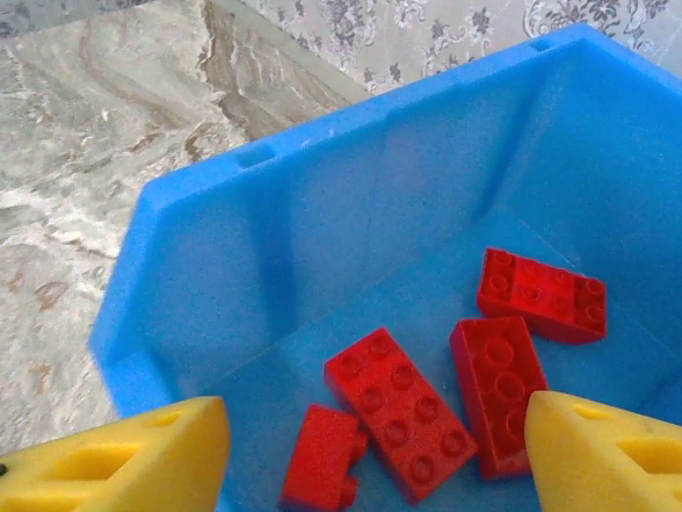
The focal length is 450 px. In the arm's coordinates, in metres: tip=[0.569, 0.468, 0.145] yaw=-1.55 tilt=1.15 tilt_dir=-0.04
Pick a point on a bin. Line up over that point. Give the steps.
Bin: pixel (290, 223)
Spot straight below the gripper: (348, 499)
Offset right in the picture: about -0.025 m
Offset up in the picture: about 0.073 m
Picture right, in the arm's axes = (cos(yaw), sin(yaw)) = (cos(-1.55), sin(-1.55)) = (0.021, -1.000)
Picture up, in the arm's axes = (-sin(yaw), cos(yaw)) = (1.000, 0.021)
Move = offset right * picture right + offset up * picture up = -0.025 * (0.021, -1.000) + 0.073 * (1.000, 0.021) = (0.072, 0.027) m
New position = tip + move = (0.569, 0.468) + (0.072, 0.027) = (0.641, 0.495) m
Length of the move = sqrt(0.072^2 + 0.027^2) = 0.077 m
Already lined up (within 0.02 m)? 0.077 >= 0.02, so no
